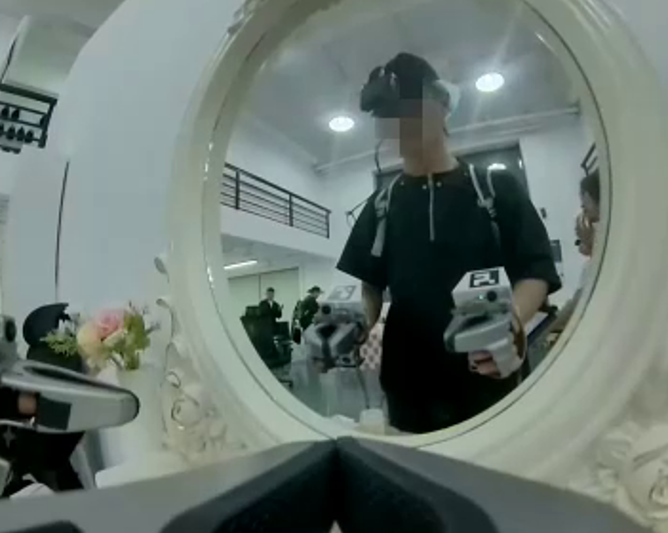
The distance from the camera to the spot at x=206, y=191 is 15.9 in.
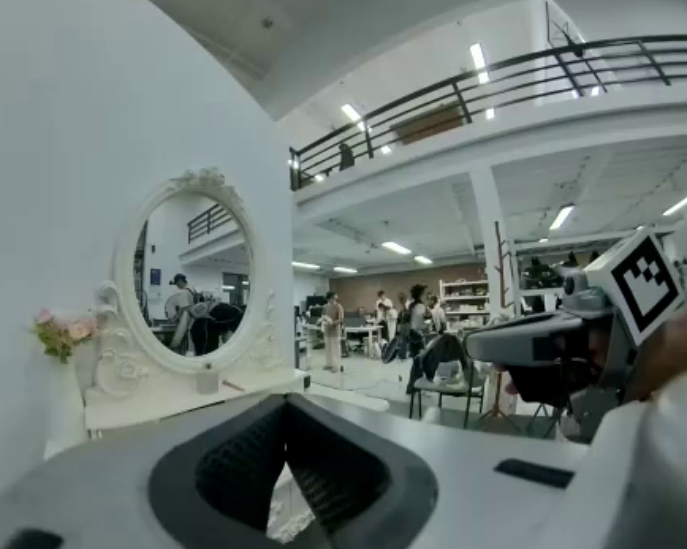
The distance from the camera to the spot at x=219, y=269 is 31.4 in.
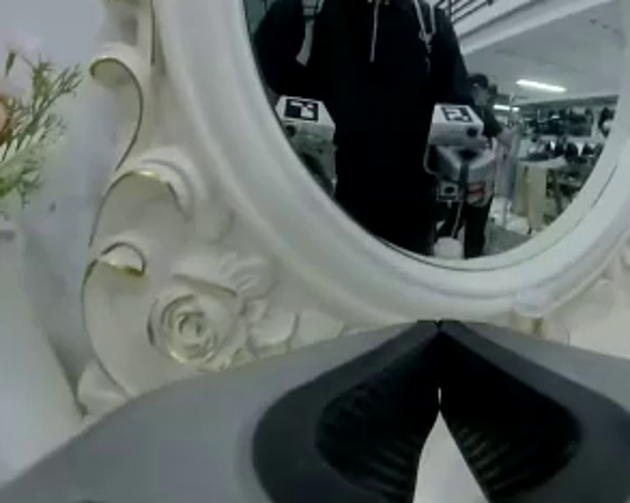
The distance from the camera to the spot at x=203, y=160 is 7.8 in.
